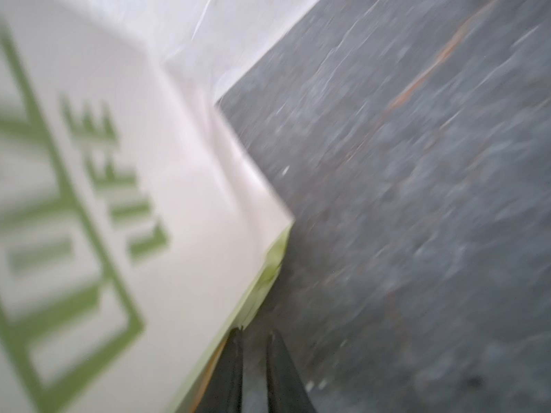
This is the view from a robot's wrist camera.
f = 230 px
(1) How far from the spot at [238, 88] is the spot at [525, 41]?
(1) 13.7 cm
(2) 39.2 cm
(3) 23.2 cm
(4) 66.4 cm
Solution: (3)
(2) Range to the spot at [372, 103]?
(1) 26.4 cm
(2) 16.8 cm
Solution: (2)
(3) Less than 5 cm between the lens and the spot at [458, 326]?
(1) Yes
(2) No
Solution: (2)
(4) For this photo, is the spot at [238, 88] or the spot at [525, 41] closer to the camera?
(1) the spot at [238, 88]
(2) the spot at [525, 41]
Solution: (2)
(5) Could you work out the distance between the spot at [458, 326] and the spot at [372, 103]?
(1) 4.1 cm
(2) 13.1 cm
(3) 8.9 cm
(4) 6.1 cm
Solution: (2)
